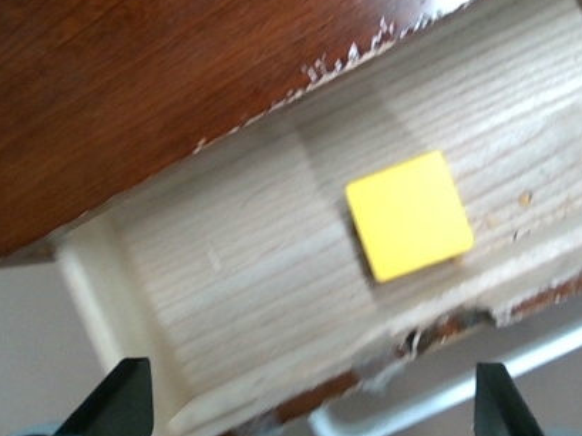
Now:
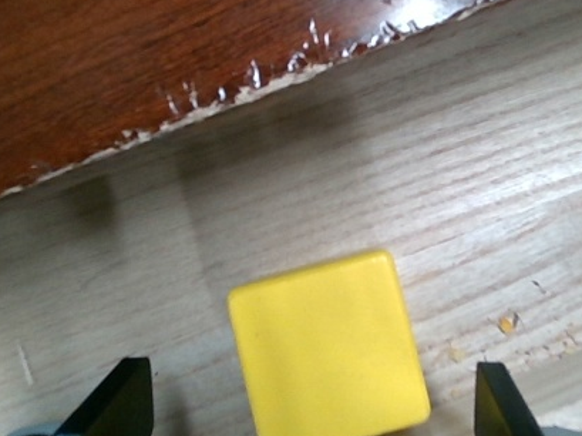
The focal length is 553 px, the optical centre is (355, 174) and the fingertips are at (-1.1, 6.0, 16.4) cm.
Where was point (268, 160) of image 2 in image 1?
[353, 109]
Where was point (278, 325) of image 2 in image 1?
[376, 200]
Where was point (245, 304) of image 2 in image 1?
[355, 190]
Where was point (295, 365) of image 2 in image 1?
[389, 223]
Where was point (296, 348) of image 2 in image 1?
[389, 213]
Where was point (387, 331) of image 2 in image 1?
[445, 197]
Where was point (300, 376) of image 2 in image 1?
[393, 229]
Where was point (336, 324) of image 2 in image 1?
[412, 196]
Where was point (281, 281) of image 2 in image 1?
[376, 174]
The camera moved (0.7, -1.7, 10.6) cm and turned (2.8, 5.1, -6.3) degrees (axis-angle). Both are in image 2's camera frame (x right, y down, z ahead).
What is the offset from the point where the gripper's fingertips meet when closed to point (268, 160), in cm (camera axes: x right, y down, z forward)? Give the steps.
Same point in image 1: (353, 109)
Lens distortion: small
With the camera's turn undone = (353, 109) rotated by (-2.8, -5.1, 6.3) degrees = (310, 134)
Disparity in x = 310 - 268 = 42 px
Pixels from centre = 310 - 355 = -45 px
Depth = (focal length * move right - pixels from centre * move ahead) / disparity = (553 * 0.7 - (-45) * 10.6) / 42 = (387.1 - (-477)) / 42 = 864.1 / 42 = 20.6 cm
Right of the camera = (x - centre x) * depth / focal length = (268 - 355) * 20.6 / 553 = -3.2 cm
Down from the camera = (y - centre y) * depth / focal length = (160 - 174) * 20.6 / 553 = -0.5 cm
Offset = (right, down, depth) - fingertips = (-3.2, -0.5, 20.6) - (-1.1, 6.0, 16.4) = (-2.1, -6.5, 4.2) cm
Between the fingers? no
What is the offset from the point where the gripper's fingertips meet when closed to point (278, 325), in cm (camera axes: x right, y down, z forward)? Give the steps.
Same point in image 1: (376, 200)
Lens distortion: small
With the camera's turn undone = (376, 200) rotated by (-2.8, -5.1, 6.3) degrees = (322, 227)
Disparity in y = 227 - 325 = -98 px
Pixels from centre = 227 - 174 = 53 px
Depth = (focal length * move down - pixels from centre * move ahead) / disparity = (553 * (-1.7) - 53 * 10.6) / (-98) = (-940.1 - 561.8) / (-98) = -1501.9 / (-98) = 15.3 cm
Right of the camera = (x - centre x) * depth / focal length = (278 - 355) * 15.3 / 553 = -2.1 cm
Down from the camera = (y - centre y) * depth / focal length = (325 - 174) * 15.3 / 553 = 4.2 cm
Offset = (right, down, depth) - fingertips = (-2.1, 4.2, 15.3) - (-1.1, 6.0, 16.4) = (-1.0, -1.8, -1.1) cm
Between the fingers? no
